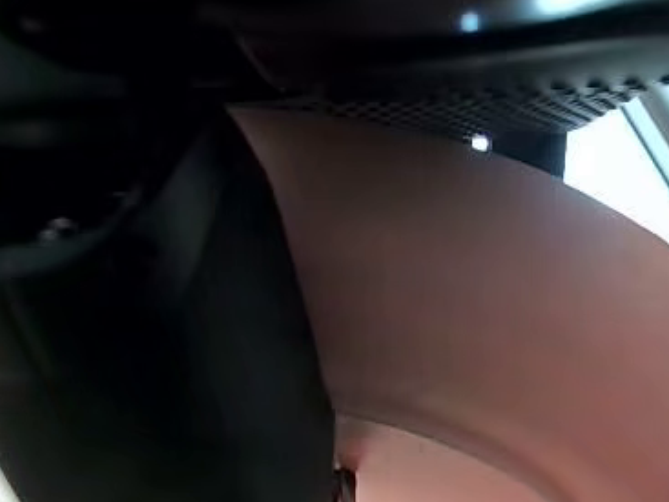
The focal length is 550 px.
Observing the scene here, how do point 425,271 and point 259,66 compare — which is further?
point 425,271

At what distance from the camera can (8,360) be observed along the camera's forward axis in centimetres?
5.0

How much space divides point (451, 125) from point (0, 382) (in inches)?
2.43

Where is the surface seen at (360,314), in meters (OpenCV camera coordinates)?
(0.004, 0.009, 0.079)

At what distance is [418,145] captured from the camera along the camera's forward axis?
8.0cm

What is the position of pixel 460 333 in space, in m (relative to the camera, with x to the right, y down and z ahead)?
(0.018, 0.012, 0.079)

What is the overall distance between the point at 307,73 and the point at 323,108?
0.058 feet

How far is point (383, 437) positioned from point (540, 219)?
54 millimetres

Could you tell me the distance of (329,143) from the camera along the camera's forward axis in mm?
80

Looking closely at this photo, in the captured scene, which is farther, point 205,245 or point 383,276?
point 383,276

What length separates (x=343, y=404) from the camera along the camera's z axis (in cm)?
8.1

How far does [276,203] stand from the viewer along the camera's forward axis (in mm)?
76

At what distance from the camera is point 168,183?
5.1 centimetres

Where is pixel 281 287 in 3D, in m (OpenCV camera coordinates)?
(-0.006, 0.005, 0.067)

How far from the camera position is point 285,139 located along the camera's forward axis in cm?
8.0

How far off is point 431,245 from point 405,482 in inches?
2.78

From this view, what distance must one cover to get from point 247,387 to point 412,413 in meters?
0.030

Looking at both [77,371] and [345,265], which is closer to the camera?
[77,371]

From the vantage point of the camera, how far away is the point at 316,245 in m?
0.078

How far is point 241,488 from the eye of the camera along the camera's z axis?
6.1cm

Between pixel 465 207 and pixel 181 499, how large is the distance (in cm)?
5.2
